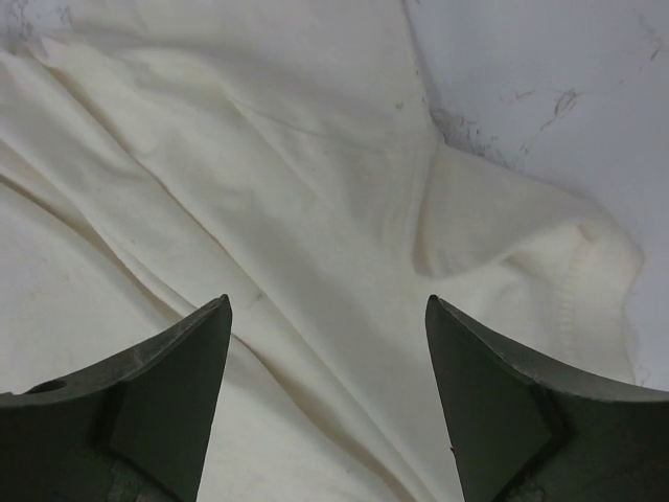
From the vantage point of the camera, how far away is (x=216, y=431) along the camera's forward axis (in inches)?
11.07

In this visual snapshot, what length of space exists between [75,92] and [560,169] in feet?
0.95

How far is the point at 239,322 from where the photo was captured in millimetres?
259

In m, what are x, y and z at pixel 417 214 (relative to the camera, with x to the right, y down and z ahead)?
(0.045, -0.020, 0.215)

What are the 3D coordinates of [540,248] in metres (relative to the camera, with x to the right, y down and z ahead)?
(0.103, -0.002, 0.201)

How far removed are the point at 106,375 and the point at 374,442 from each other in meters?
0.20

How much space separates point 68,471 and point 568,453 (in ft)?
0.25

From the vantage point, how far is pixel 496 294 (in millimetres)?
212

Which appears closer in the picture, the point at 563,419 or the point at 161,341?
the point at 563,419

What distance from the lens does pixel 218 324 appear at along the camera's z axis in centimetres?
13.4

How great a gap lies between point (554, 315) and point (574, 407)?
16.6cm

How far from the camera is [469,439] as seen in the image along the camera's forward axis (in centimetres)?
10.3

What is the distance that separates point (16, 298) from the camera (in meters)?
0.31

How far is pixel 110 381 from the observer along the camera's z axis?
0.08m

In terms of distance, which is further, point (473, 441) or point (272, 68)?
point (272, 68)

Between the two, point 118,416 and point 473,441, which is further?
point 473,441

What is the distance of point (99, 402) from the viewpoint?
0.07 metres

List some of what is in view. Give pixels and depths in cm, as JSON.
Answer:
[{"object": "cream-white t-shirt", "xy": [261, 157], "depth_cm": 23.4}]
